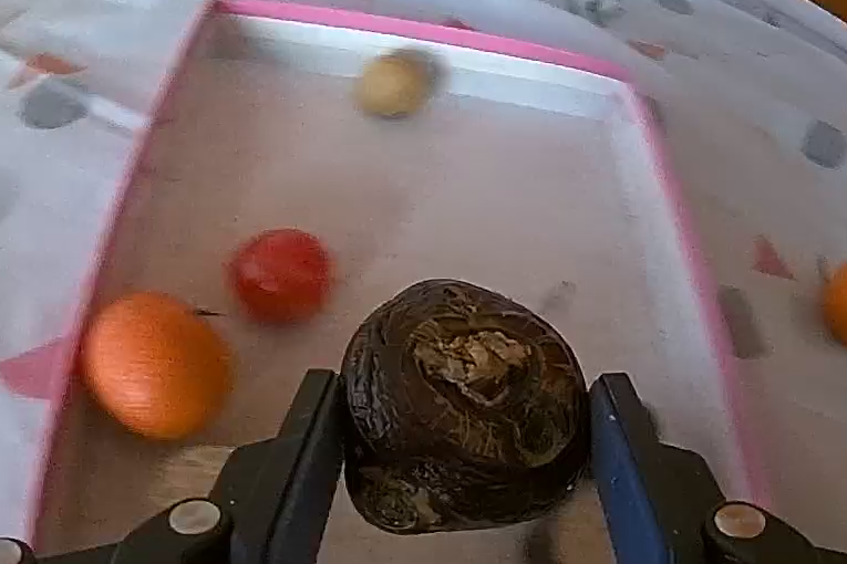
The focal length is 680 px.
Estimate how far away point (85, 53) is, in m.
0.257
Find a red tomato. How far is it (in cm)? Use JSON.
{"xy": [281, 273], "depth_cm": 18.8}
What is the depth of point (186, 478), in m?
0.140
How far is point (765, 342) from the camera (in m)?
0.251
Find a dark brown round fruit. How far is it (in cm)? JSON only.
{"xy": [466, 393], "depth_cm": 10.3}
